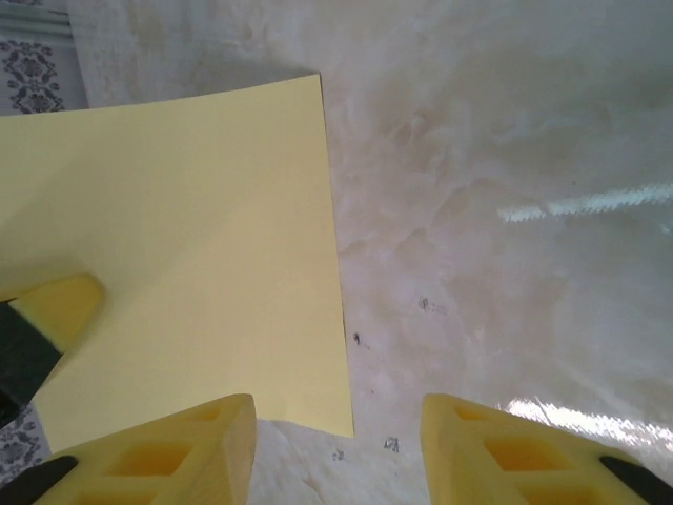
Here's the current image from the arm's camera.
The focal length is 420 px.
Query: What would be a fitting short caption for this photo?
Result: Gripper above paper on a marbled surface
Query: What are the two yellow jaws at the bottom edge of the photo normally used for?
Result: They close together to grasp and hold objects.
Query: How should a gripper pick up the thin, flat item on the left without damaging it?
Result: Lift it gently by an edge or corner so that it doesn't crease or tear.
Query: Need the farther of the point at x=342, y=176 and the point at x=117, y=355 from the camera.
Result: point at x=117, y=355
